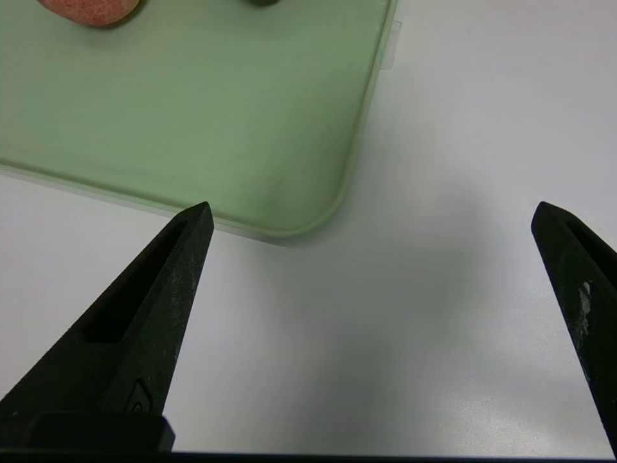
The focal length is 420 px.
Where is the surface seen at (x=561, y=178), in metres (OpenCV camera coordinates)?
(0.127, -0.027, 0.200)

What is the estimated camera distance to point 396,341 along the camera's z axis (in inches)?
8.12

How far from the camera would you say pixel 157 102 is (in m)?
0.269

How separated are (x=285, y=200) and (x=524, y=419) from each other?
6.35 inches

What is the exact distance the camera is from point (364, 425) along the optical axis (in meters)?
0.203

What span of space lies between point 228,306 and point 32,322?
0.131 meters

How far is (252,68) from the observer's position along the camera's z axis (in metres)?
0.256

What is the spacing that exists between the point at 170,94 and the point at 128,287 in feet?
0.692

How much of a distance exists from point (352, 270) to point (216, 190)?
9.2cm

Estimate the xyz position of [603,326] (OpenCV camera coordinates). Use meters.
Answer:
(0.060, 0.019, 0.080)

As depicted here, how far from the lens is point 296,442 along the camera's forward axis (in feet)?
0.689

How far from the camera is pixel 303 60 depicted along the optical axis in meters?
0.248

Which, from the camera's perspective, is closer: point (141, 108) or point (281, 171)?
point (281, 171)

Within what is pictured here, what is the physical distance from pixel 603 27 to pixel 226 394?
0.914 feet

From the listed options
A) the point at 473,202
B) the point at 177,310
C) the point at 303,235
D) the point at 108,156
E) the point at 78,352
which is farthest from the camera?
the point at 108,156

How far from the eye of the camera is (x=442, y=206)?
21.3 centimetres

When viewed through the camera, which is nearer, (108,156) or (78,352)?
(78,352)

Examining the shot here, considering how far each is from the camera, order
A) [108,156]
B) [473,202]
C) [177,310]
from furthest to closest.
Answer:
1. [108,156]
2. [473,202]
3. [177,310]

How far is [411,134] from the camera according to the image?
0.225m

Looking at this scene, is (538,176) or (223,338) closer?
(538,176)

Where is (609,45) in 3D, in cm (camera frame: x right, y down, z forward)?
(15.7, -9.7, 20.6)

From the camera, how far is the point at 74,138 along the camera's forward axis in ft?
0.923

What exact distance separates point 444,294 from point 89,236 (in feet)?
0.705
